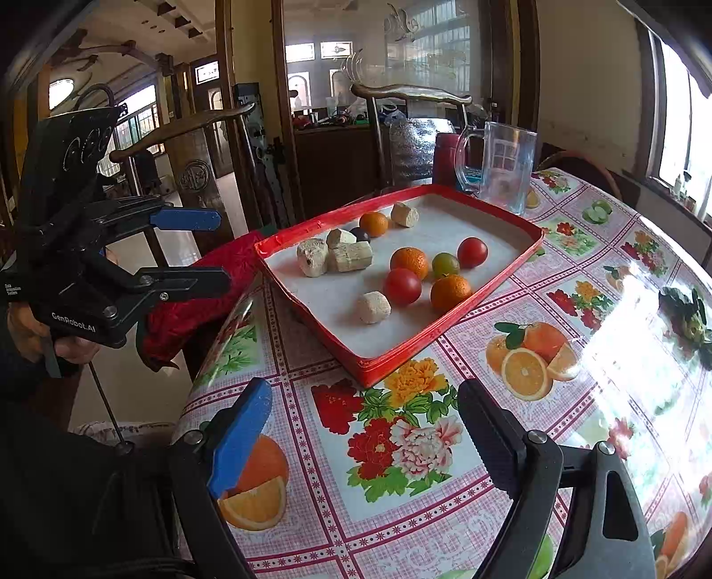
The distance between the camera and the spot at pixel x=461, y=84 comes out to 1.110 m.
From the lens, the spot at pixel x=509, y=224 is about 0.322 m away.
Measured point to point, the spot at pixel x=355, y=438 and the spot at pixel x=509, y=224 are 0.327 m apart.
Looking through the camera, the spot at pixel x=255, y=94 is about 0.881 m away.
The distance between the camera and the spot at pixel x=594, y=268 comes out to 0.270 m.
The Euclidean distance from the spot at pixel x=310, y=358 to the spot at pixel x=594, y=268 measures 0.372 m.
